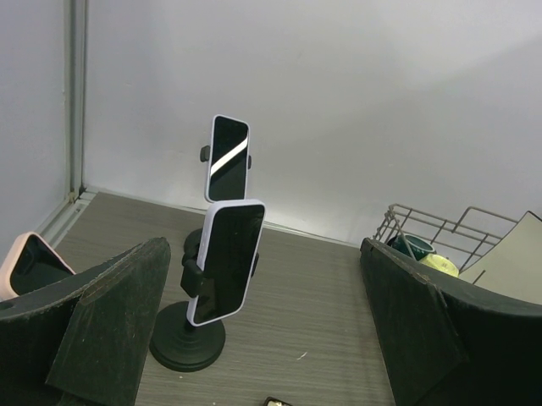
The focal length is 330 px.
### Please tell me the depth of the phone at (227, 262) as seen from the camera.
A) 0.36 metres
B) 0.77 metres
A)

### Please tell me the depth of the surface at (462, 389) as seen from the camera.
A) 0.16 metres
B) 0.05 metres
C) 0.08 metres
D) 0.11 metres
C)

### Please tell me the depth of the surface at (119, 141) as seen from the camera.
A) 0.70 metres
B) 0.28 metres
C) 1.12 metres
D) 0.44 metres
A)

